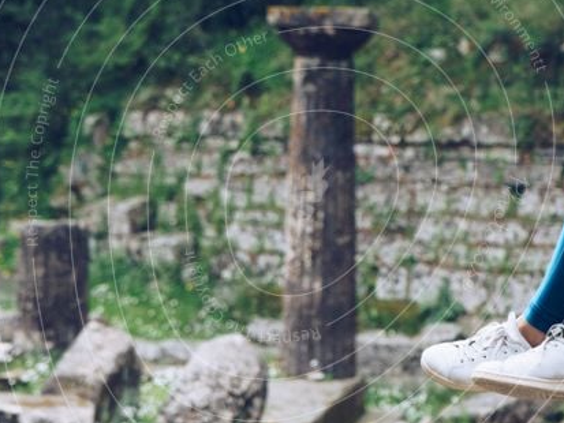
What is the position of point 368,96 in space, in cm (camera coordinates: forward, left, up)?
(1014, -71, 96)

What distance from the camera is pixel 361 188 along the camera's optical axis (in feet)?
32.5

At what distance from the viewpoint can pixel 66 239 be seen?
9.23 m

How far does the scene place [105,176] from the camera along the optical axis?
37.2ft

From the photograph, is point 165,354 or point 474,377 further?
point 165,354

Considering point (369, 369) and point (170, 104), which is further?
point (170, 104)

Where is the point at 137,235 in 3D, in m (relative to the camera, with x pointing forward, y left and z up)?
(10.77, 1.27, -0.21)

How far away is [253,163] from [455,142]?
1.78 meters

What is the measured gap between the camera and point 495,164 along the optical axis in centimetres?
942

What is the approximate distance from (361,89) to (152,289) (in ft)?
7.95

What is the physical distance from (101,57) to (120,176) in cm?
172

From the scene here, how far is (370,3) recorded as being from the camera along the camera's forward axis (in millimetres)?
11220

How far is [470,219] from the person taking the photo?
30.7 ft

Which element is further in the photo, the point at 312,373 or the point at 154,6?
the point at 154,6

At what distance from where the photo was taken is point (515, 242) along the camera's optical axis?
915 cm

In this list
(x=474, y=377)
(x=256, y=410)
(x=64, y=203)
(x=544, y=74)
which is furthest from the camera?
(x=64, y=203)

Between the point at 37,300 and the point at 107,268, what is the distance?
182 centimetres

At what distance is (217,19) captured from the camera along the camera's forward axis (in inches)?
469

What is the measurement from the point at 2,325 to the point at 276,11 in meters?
3.75

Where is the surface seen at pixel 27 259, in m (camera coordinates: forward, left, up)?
(9.18, 1.90, -0.36)

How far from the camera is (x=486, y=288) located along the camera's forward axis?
29.8ft

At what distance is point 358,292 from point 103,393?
2972 mm

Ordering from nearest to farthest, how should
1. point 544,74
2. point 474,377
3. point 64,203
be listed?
point 474,377
point 544,74
point 64,203
